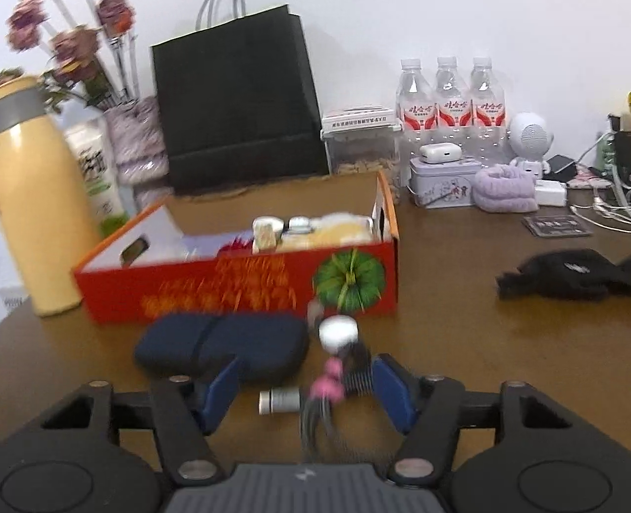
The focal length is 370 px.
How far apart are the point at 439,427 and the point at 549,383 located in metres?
0.193

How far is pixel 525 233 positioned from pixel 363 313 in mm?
250

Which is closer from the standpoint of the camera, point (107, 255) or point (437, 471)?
point (437, 471)

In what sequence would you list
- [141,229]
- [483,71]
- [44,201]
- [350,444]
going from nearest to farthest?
[350,444], [44,201], [141,229], [483,71]

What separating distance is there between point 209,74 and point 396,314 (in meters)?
0.452

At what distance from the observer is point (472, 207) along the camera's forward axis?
500 mm

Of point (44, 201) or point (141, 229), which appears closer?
point (44, 201)

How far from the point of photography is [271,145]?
540mm

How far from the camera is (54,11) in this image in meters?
0.524

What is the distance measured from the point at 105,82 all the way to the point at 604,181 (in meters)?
0.894

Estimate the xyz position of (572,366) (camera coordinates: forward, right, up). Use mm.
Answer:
(207, 183, -76)

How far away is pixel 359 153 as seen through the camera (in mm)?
518

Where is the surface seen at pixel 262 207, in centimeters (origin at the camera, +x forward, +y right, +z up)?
(50.5, -7.3, 6.7)

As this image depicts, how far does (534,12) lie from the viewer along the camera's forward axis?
0.455 meters

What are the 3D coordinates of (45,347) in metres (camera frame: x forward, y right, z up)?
(0.329, -0.307, -0.100)

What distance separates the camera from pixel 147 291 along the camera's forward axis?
1.046ft

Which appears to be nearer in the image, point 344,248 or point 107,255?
point 344,248

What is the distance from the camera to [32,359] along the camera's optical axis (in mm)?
310

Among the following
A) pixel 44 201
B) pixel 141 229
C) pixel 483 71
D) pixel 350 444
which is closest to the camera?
pixel 350 444

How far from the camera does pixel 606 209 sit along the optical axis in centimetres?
41.9

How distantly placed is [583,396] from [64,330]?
0.505 metres

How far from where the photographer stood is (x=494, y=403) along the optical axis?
8.0cm

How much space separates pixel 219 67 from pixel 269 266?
0.379 meters
